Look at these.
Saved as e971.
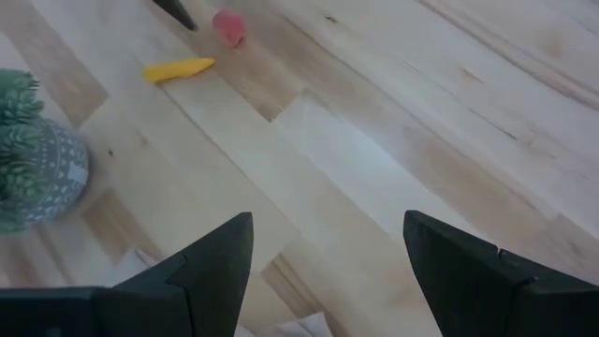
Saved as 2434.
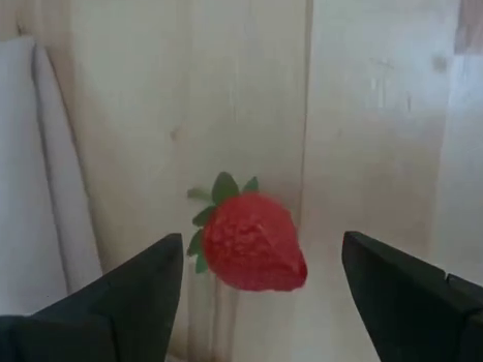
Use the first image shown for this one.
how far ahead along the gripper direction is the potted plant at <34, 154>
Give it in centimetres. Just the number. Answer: 10.7
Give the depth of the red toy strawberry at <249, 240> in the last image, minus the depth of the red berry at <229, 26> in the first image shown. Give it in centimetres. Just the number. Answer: -16.1
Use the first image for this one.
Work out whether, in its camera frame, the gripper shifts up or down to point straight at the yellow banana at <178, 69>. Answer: up
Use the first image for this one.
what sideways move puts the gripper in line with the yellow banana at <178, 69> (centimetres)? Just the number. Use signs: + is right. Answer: -12.2
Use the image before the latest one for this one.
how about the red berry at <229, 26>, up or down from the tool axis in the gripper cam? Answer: up
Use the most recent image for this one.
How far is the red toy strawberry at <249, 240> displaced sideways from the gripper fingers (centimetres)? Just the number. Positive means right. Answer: -0.5
